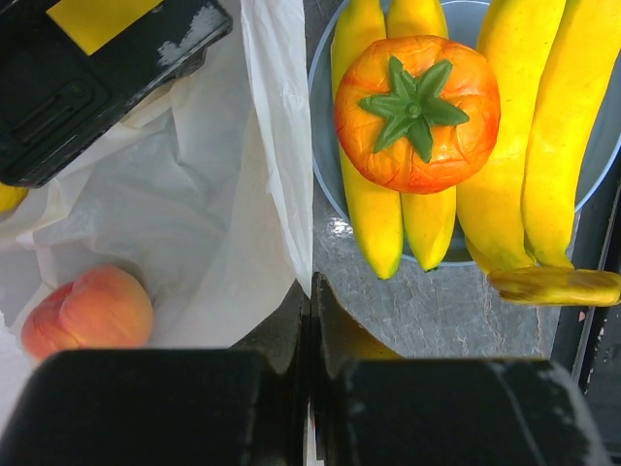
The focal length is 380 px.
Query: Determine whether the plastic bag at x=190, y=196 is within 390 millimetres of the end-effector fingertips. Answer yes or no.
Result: yes
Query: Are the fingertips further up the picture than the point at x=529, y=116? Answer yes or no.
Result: no
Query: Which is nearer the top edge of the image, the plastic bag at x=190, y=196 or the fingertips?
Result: the plastic bag at x=190, y=196
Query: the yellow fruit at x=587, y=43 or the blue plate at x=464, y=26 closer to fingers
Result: yellow fruit
